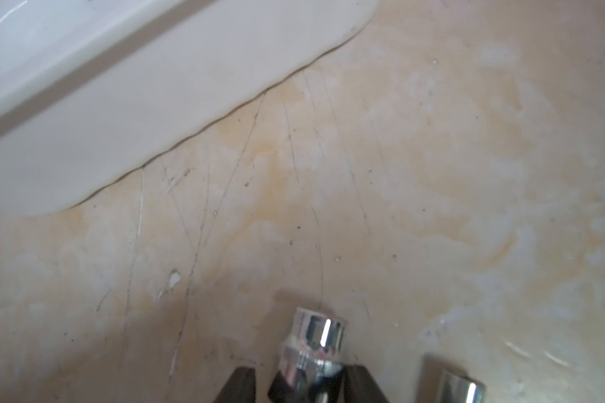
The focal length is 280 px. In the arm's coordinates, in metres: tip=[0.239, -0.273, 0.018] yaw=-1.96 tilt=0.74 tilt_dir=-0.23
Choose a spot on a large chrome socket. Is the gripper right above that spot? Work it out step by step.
Large chrome socket: at (307, 380)
Where the gripper would land: (297, 380)
Error right in the image ≈ 0.005 m
Error up in the image ≈ 0.001 m
Image right, in the arm's axes = (cos(yaw), sin(yaw)) = (cos(-1.96), sin(-1.96)) = (-0.379, -0.925)
Image up, in the arm's axes = (-sin(yaw), cos(yaw)) = (0.925, -0.379)
Move = error right × image right + error up × image up = 0.005 × (-0.379, -0.925) + 0.001 × (0.925, -0.379) = (-0.001, -0.005) m
Target = tip + move = (0.239, -0.273) + (-0.001, -0.005) = (0.238, -0.278) m
Distance to move = √((-0.001)² + (-0.005)²) = 0.005 m
Lined up (within 0.02 m)? 0.005 < 0.02, so yes
